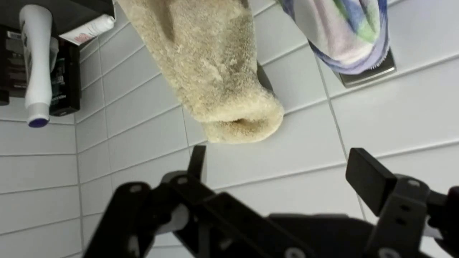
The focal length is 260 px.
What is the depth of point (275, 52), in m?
0.34
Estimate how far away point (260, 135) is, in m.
0.32
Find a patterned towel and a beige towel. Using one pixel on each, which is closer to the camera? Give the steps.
Patterned towel: pixel (353, 36), depth ≈ 19.9 cm
Beige towel: pixel (211, 61), depth ≈ 27.8 cm
Comparison: 19.9 < 27.8
Closer: patterned towel
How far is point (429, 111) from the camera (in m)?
0.24
